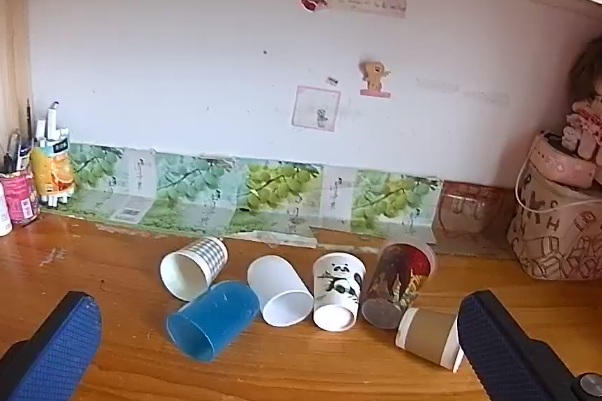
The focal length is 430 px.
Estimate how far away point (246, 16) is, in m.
0.66
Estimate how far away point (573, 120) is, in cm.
59.0
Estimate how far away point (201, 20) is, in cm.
66.5
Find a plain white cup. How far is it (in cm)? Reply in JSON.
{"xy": [279, 289], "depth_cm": 50.8}
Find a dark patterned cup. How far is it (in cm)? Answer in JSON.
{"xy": [398, 285], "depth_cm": 51.6}
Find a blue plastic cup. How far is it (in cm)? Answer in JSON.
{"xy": [213, 319], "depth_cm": 45.4}
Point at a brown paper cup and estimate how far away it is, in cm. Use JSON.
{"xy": [431, 337], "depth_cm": 44.7}
